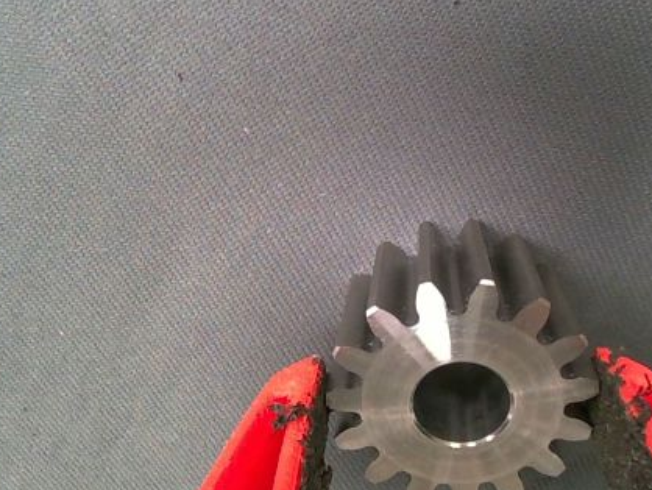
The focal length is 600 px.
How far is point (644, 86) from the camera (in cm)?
9.7
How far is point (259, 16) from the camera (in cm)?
9.4
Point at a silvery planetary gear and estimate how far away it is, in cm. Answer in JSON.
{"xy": [460, 350], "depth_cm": 8.4}
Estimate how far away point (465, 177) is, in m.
0.10
